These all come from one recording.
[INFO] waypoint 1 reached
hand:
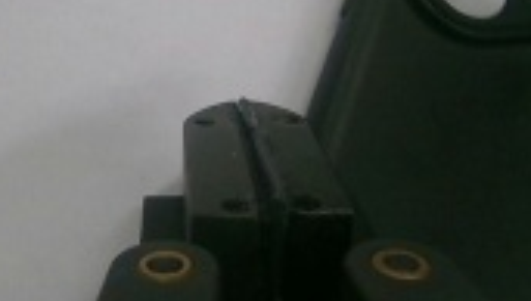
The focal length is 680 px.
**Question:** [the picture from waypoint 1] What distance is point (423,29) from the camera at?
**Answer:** roughly 12.9cm

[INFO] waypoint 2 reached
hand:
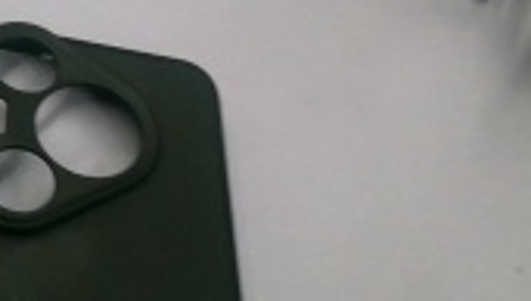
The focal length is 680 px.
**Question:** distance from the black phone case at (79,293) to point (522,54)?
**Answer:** roughly 23.6cm

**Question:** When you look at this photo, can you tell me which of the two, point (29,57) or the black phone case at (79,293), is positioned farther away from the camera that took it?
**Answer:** point (29,57)

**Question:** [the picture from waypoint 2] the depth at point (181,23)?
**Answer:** roughly 22.8cm

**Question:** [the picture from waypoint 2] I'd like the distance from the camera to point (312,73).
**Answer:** roughly 24.5cm

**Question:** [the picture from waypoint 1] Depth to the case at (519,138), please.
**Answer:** roughly 12.4cm

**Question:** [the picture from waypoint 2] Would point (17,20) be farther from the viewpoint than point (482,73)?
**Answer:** nope

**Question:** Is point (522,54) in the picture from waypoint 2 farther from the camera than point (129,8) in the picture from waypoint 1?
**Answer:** yep

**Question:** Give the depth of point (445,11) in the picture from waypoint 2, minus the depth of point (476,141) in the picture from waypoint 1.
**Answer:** 18.5cm

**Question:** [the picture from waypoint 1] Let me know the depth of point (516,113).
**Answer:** roughly 12.5cm

